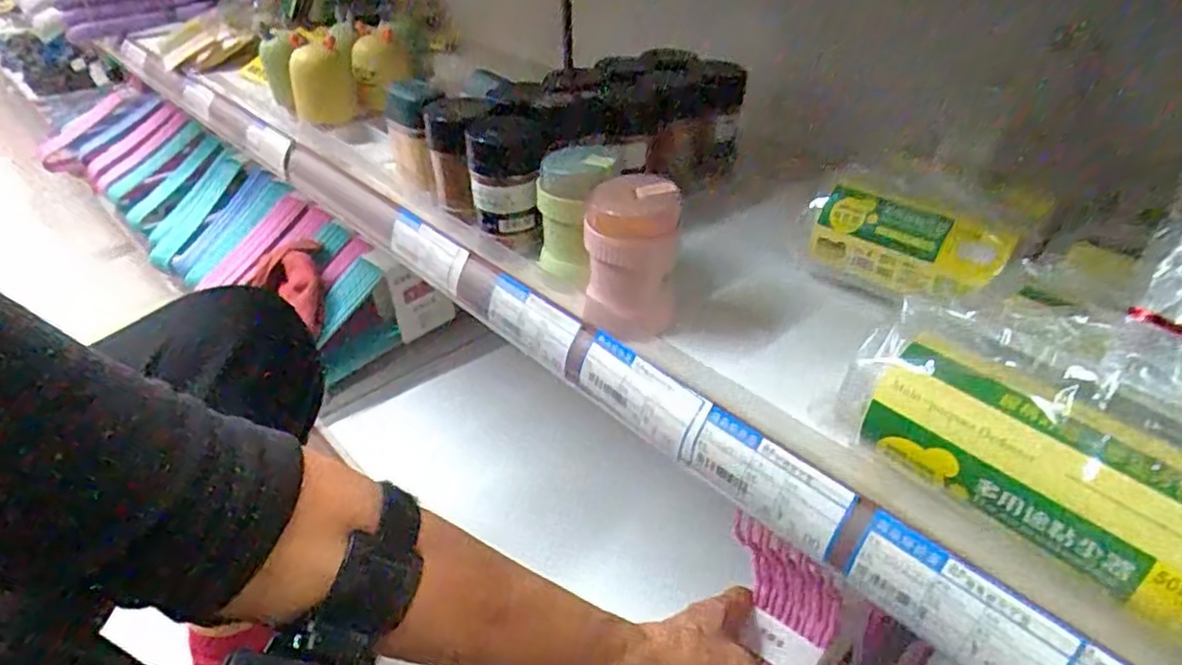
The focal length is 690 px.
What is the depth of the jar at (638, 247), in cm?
39.9
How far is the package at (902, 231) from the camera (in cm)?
39.9
